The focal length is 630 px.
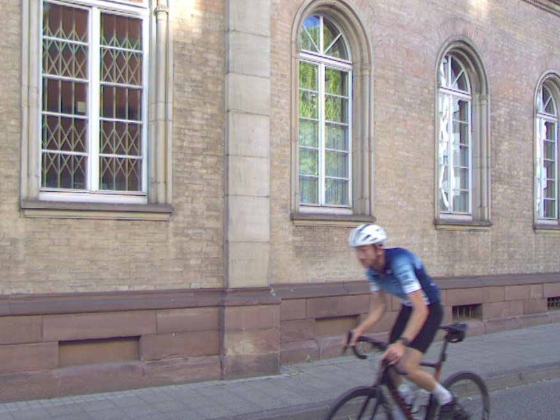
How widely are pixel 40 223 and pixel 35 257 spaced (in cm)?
32

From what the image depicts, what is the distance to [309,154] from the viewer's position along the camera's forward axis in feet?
28.5

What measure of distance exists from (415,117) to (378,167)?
1.13 metres

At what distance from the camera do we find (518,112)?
11700 mm

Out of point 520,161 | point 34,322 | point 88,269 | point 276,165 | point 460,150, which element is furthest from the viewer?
point 520,161

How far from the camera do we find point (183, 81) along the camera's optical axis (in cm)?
678

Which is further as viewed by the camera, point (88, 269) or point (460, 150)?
point (460, 150)

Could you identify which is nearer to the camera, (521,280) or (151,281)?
(151,281)

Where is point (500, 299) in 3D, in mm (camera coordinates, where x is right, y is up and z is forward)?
(3727, -1477, 11003)

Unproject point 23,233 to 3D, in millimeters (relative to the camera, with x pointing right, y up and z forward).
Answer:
(-2445, -217, 5793)

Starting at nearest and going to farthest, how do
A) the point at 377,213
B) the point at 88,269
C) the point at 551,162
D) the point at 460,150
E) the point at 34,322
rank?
the point at 34,322, the point at 88,269, the point at 377,213, the point at 460,150, the point at 551,162

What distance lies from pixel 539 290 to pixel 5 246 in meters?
9.66

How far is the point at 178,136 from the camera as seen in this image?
670 cm

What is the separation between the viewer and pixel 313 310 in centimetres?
807

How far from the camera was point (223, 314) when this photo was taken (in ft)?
21.9

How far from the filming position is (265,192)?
25.1 ft

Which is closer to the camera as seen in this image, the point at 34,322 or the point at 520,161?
the point at 34,322

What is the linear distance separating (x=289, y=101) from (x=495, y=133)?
485cm

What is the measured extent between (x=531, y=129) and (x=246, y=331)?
25.0ft

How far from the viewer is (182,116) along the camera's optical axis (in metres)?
6.76

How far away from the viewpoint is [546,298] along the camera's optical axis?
12634 mm

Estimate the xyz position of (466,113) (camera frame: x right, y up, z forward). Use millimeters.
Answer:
(3148, 1579, 11024)

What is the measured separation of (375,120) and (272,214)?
236cm
